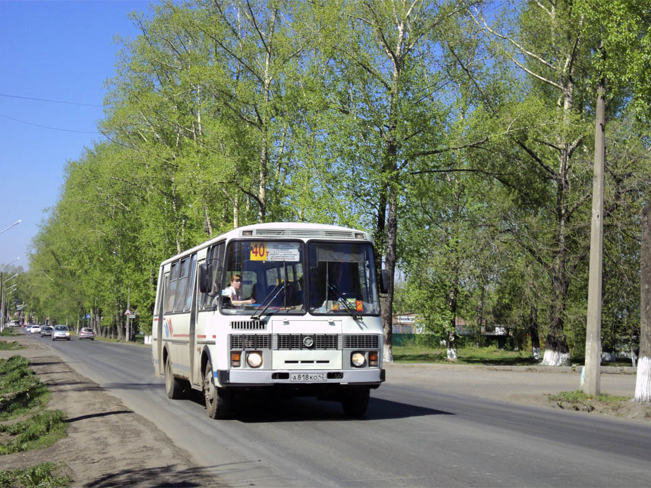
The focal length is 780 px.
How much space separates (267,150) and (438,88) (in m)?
9.70

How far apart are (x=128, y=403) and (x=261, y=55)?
27.6m

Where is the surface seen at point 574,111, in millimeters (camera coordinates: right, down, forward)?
(10424, -5562, 32835)

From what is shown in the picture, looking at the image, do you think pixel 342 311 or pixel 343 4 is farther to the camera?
pixel 343 4

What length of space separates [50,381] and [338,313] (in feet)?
41.8

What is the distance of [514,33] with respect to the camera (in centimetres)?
3518

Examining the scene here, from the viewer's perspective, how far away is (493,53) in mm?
34900

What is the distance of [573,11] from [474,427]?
13441 mm

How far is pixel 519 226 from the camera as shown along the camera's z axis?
3493 cm

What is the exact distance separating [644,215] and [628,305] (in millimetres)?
17475

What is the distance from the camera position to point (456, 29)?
34.4m

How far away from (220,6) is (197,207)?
34.0 ft

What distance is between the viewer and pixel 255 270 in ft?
41.8

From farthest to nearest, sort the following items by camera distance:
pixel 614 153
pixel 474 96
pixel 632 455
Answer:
pixel 474 96, pixel 614 153, pixel 632 455

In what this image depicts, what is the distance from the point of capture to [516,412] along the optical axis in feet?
51.9

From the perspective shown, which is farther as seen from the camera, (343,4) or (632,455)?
(343,4)

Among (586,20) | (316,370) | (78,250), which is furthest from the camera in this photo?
(78,250)

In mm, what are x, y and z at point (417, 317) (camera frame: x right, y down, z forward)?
(4563, 3637, 38934)

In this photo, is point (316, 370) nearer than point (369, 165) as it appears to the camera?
Yes

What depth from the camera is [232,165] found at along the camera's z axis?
37629 mm

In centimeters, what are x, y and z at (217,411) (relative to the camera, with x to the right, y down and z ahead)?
(-179, 278, 1298)

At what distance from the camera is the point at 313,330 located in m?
12.5

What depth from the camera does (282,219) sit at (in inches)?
1575
